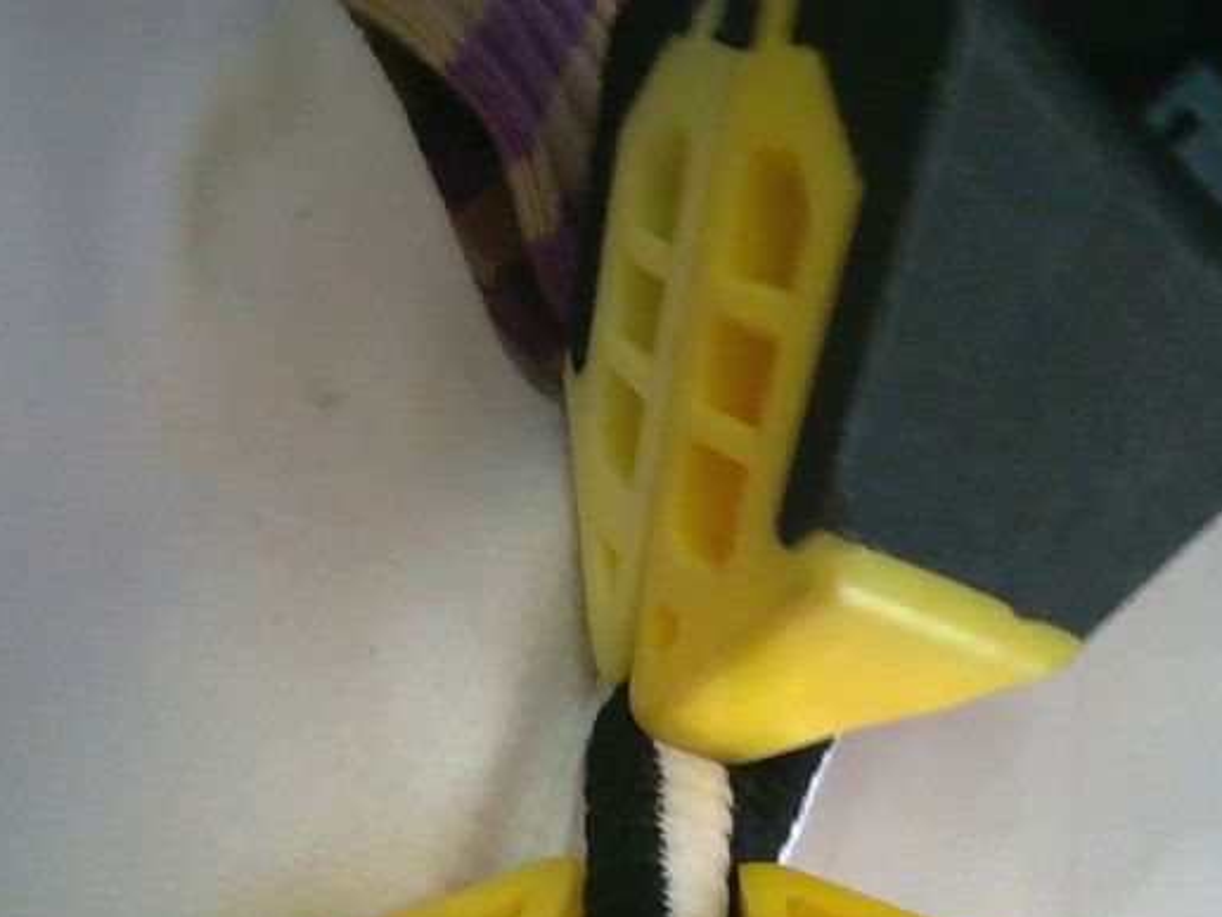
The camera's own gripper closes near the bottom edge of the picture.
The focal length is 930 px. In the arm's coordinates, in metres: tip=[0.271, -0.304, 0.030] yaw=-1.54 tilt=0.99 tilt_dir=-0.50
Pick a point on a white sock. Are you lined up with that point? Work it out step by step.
White sock: at (697, 913)
Where the gripper would land if it went straight down: (651, 914)
Offset right in the picture ≈ -0.004 m
Offset up in the picture ≈ 0.000 m
Picture right, in the arm's axes = (cos(yaw), sin(yaw)) = (cos(-1.54), sin(-1.54)) = (0.031, -1.000)
Picture up, in the arm's axes = (-sin(yaw), cos(yaw)) = (1.000, 0.031)
Move = offset right × picture right + offset up × picture up = -0.004 × (0.031, -1.000) + 0.000 × (1.000, 0.031) = (0.000, 0.004) m
New position = tip + move = (0.271, -0.304) + (0.000, 0.004) = (0.271, -0.300) m
Distance to move = √(0.000² + 0.004²) = 0.004 m
Lined up (within 0.02 m)? 0.004 < 0.02, so yes
